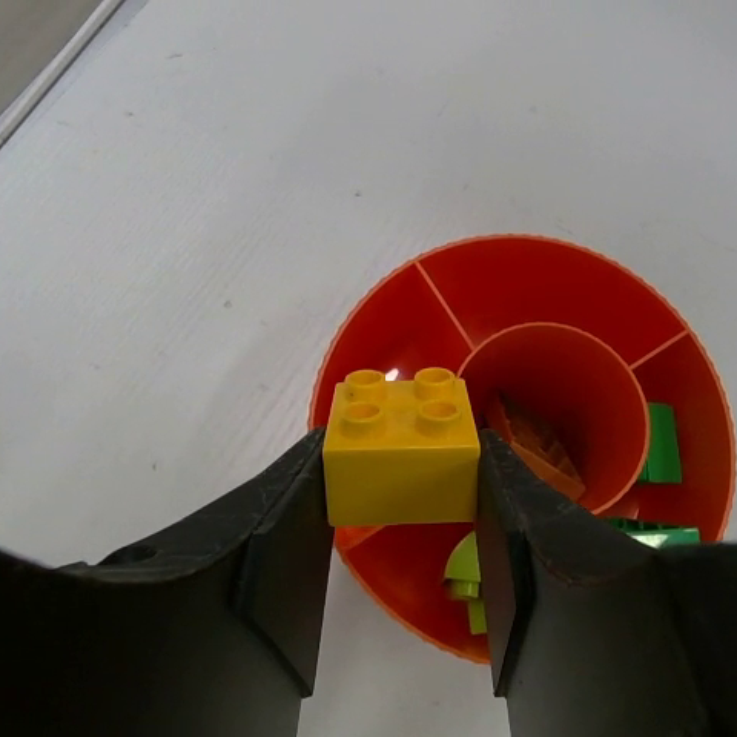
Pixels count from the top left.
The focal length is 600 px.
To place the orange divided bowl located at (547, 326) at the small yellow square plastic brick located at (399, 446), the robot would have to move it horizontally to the left in the image.
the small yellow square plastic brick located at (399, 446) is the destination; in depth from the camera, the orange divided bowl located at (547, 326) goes closer
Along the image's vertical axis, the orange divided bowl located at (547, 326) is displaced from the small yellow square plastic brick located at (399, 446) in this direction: up.
